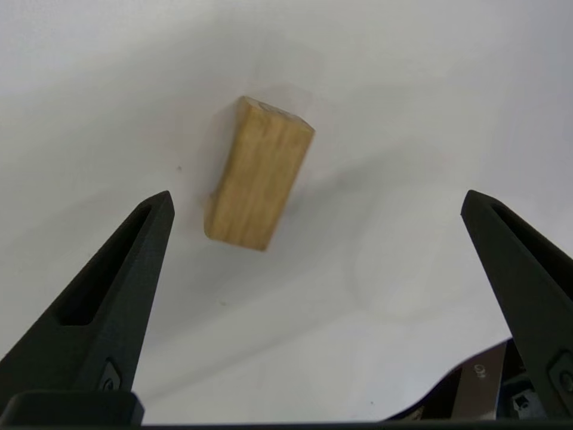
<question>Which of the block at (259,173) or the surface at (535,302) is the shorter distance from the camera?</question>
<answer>The surface at (535,302)</answer>
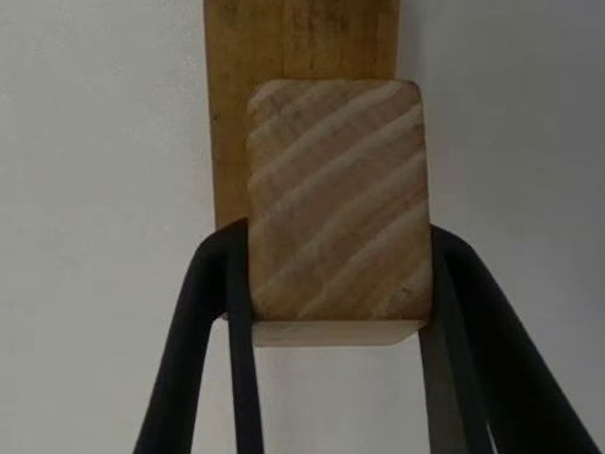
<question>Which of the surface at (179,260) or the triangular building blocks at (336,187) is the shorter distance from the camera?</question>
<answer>The triangular building blocks at (336,187)</answer>
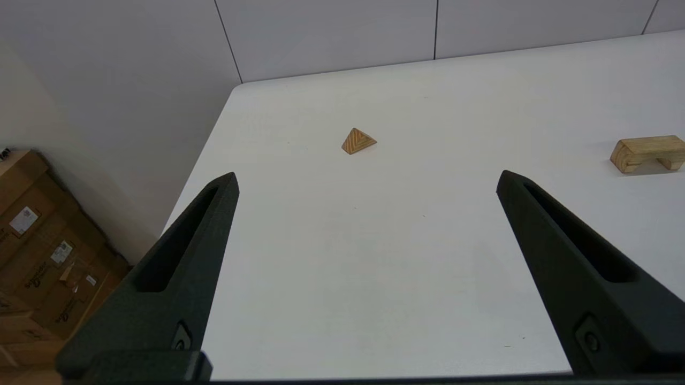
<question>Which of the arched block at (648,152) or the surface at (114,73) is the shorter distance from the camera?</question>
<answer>The arched block at (648,152)</answer>
